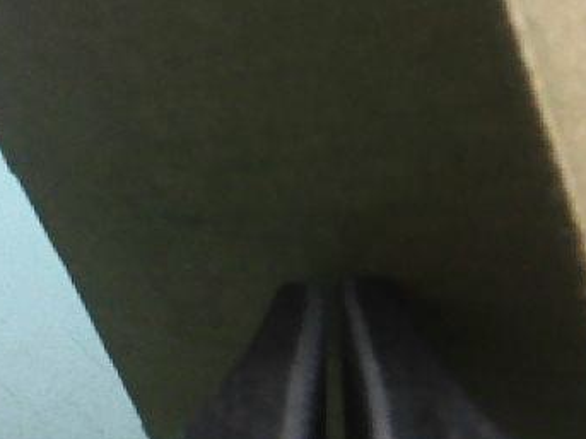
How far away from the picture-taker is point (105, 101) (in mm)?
132

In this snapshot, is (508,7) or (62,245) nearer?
(508,7)

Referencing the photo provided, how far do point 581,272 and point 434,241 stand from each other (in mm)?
18

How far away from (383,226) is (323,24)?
2.9cm

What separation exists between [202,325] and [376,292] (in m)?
0.046

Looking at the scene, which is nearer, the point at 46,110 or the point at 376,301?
the point at 376,301

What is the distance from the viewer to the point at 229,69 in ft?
0.371

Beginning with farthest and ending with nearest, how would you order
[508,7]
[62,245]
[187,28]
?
[62,245]
[187,28]
[508,7]

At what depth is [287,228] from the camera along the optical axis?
12.3 cm

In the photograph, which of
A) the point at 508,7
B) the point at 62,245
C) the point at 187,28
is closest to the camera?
the point at 508,7

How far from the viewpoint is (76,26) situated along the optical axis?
0.413ft

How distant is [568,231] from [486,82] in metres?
0.020

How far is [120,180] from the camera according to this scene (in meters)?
0.140

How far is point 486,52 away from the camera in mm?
91

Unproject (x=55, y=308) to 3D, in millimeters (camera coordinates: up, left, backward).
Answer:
(-51, 139, -514)

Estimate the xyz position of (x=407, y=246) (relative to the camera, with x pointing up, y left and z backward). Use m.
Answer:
(-0.004, -0.015, -0.112)

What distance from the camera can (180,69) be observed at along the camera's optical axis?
11.8 centimetres

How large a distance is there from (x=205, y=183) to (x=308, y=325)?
0.034m

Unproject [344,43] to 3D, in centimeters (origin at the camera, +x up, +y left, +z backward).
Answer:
(2.1, -0.6, -10.0)

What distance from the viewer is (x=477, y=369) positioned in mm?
117

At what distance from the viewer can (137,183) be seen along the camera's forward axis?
0.138 m
